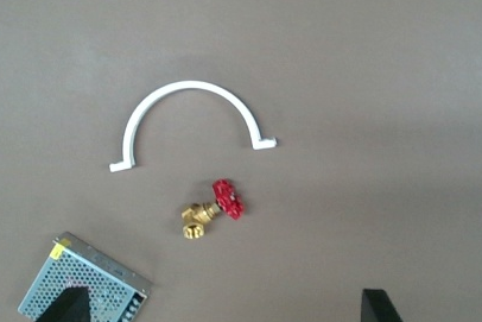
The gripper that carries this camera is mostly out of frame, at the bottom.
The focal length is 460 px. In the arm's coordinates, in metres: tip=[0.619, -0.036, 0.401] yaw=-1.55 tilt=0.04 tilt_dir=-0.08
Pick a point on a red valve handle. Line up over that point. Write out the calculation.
Red valve handle: at (230, 203)
Going straight down, the gripper lands at: (245, 174)
Offset right in the picture ≈ -0.017 m
Offset up in the picture ≈ -0.030 m
Picture right, in the arm's axes = (cos(yaw), sin(yaw)) = (cos(-1.55), sin(-1.55)) = (0.021, -1.000)
Picture up, in the arm's axes = (-sin(yaw), cos(yaw)) = (1.000, 0.021)
Move = offset right × picture right + offset up × picture up = -0.017 × (0.021, -1.000) + (-0.030) × (1.000, 0.021) = (-0.030, 0.016) m
New position = tip + move = (0.619, -0.036) + (-0.030, 0.016) = (0.589, -0.020) m
Distance to move = √((-0.030)² + 0.016²) = 0.034 m
Lined up before the move (within 0.02 m)? 0.034 ≥ 0.02, so no
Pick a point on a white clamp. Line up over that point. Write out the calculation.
White clamp: at (259, 141)
Going straight down, the gripper lands at: (245, 174)
Offset right in the picture ≈ 0.017 m
Offset up in the picture ≈ 0.041 m
Picture right, in the arm's axes = (cos(yaw), sin(yaw)) = (cos(-1.55), sin(-1.55)) = (0.021, -1.000)
Picture up, in the arm's axes = (-sin(yaw), cos(yaw)) = (1.000, 0.021)
Move = offset right × picture right + offset up × picture up = 0.017 × (0.021, -1.000) + 0.041 × (1.000, 0.021) = (0.041, -0.016) m
New position = tip + move = (0.619, -0.036) + (0.041, -0.016) = (0.660, -0.052) m
Distance to move = √(0.041² + (-0.016)²) = 0.044 m
Lined up before the move (within 0.02 m)? 0.044 ≥ 0.02, so no
